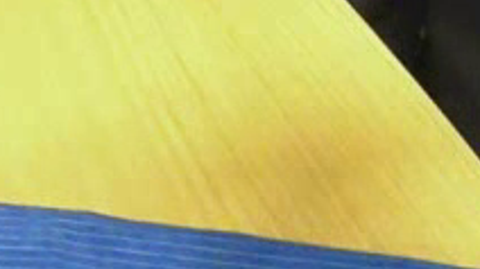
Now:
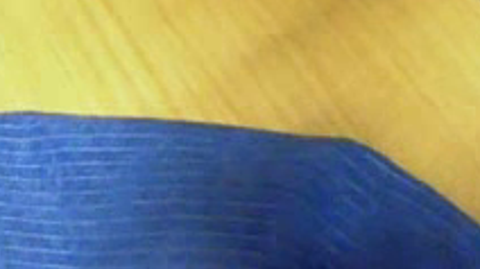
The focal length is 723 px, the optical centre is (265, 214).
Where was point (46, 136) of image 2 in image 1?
[104, 235]
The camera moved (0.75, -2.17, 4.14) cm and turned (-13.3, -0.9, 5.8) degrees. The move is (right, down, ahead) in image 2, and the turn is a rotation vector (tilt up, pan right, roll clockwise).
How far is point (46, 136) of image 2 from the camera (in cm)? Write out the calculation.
Same point in image 1: (104, 235)
Lens distortion: too large to triangulate
Estimated depth ≈ 15.5 cm
